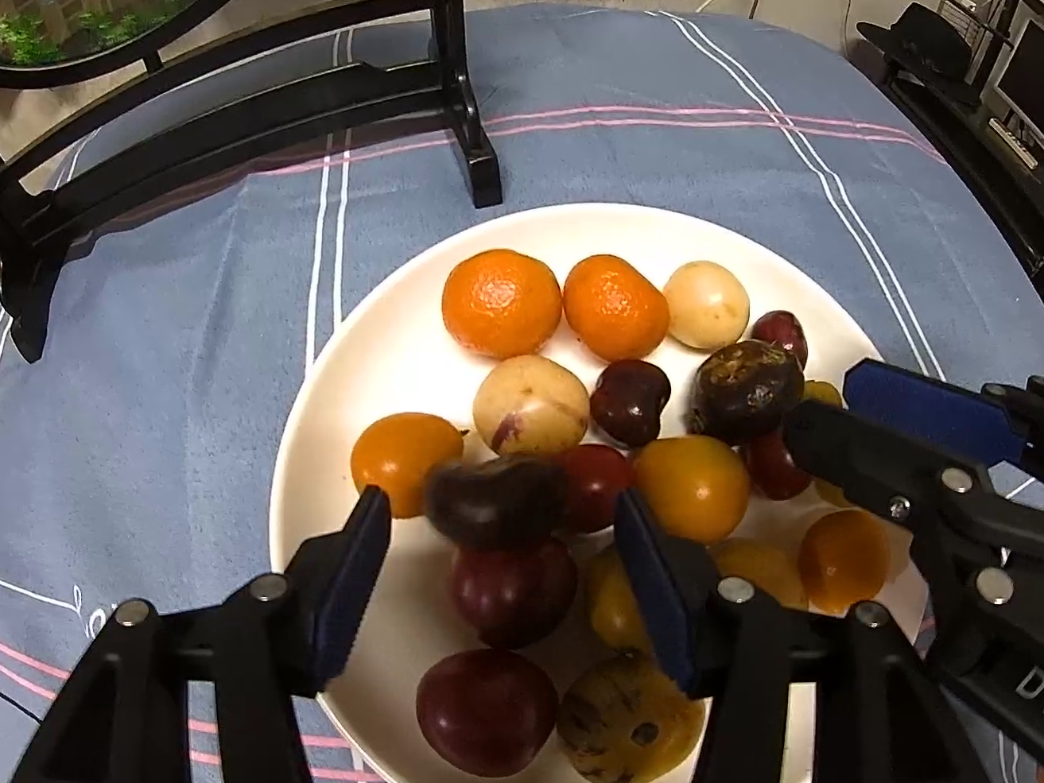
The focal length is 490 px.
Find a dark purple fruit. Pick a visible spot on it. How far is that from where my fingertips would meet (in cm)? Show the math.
Where the fingertips would meet: pixel (498, 495), depth: about 13.1 cm
Dark purple fruit: pixel (493, 501), depth: about 11.9 cm
Forward = object depth - fingertip depth = 11.9 - 13.1 = -1.2 cm
Right of the fingertips: about -0.1 cm
Down from the fingertips: about -0.1 cm
Distance = sqrt(forward^2 + right^2 + down^2) = sqrt((-1.2)^2 + (-0.1)^2 + (-0.1)^2) = 1.2 cm
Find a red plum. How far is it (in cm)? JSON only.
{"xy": [513, 592], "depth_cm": 12.5}
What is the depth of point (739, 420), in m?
0.16
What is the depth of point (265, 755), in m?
0.04
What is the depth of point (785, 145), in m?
0.26
